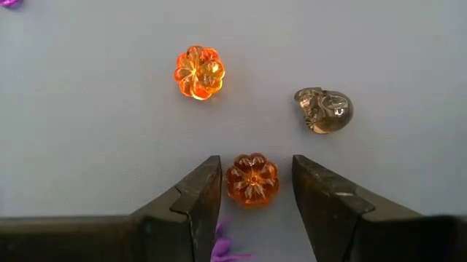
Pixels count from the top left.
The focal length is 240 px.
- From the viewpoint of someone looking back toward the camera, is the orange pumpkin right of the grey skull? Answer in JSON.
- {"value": "yes"}
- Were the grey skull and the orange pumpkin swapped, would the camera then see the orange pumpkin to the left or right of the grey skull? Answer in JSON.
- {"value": "right"}
